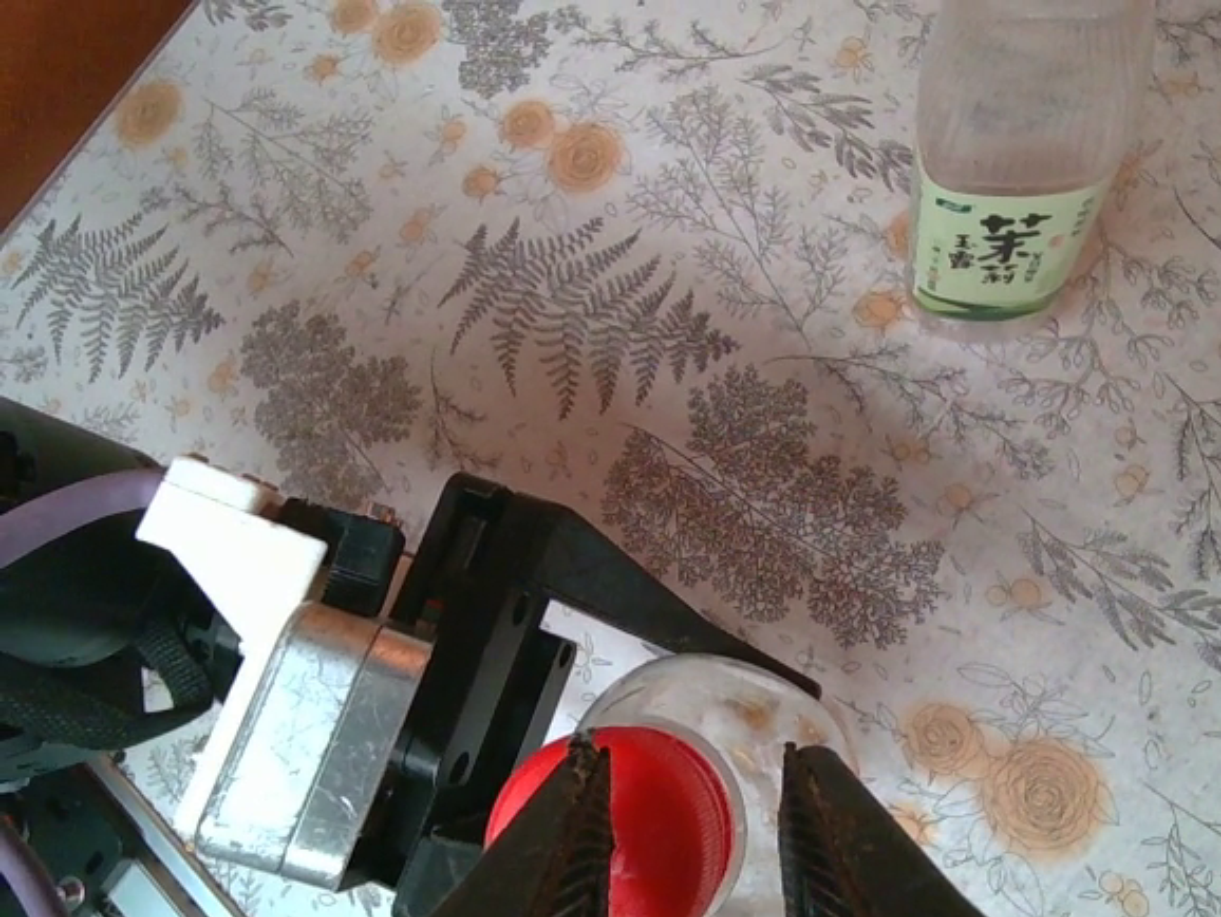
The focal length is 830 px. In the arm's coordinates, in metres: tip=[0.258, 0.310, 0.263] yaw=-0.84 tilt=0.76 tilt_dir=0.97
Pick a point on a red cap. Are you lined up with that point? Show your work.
Red cap: pixel (668, 797)
Where the gripper would land if it went straight down: (716, 783)
Gap right in the image: about -0.006 m
Gap up in the image: about -0.001 m
Image right, in the arm's axes = (cos(yaw), sin(yaw)) = (cos(-0.84), sin(-0.84)) = (0.667, -0.745)
Image up, in the arm's axes = (-sin(yaw), cos(yaw)) = (0.745, 0.667)
Move = gap right * image right + gap up * image up = -0.006 * (0.667, -0.745) + (-0.001) * (0.745, 0.667) = (-0.005, 0.004) m
Goal = tip + move = (0.258, 0.310) + (-0.005, 0.004) = (0.253, 0.314) m
Distance to move = sqrt((-0.005)^2 + 0.004^2) = 0.006 m
Lined up (within 0.02 m)? 0.006 < 0.02, so yes
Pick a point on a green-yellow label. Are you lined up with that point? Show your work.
Green-yellow label: pixel (993, 254)
Where the gripper would land if it went straight down: (716, 783)
Gap right in the image: about 0.070 m
Gap up in the image: about 0.163 m
Image right, in the arm's axes = (cos(yaw), sin(yaw)) = (cos(-0.84), sin(-0.84)) = (0.667, -0.745)
Image up, in the arm's axes = (-sin(yaw), cos(yaw)) = (0.745, 0.667)
Move = gap right * image right + gap up * image up = 0.070 * (0.667, -0.745) + 0.163 * (0.745, 0.667) = (0.168, 0.057) m
Goal = tip + move = (0.258, 0.310) + (0.168, 0.057) = (0.426, 0.367) m
Distance to move = sqrt(0.168^2 + 0.057^2) = 0.177 m
Lined up (within 0.02 m)? 0.177 >= 0.02, so no
